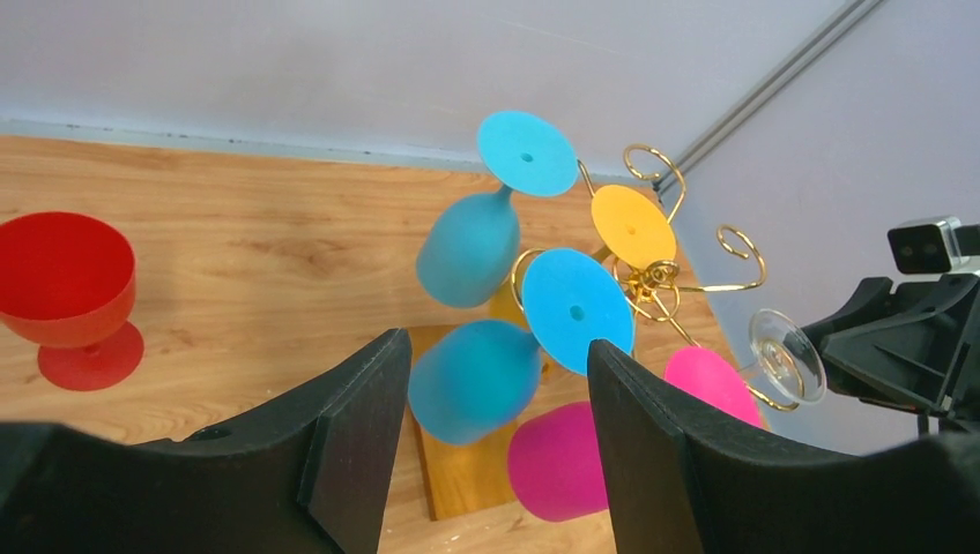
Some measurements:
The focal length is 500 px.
Estimate the straight-line distance from the gripper tips to the red goblet at (66,254). (in inches) Roughly is fine. Leave out the unit.
15
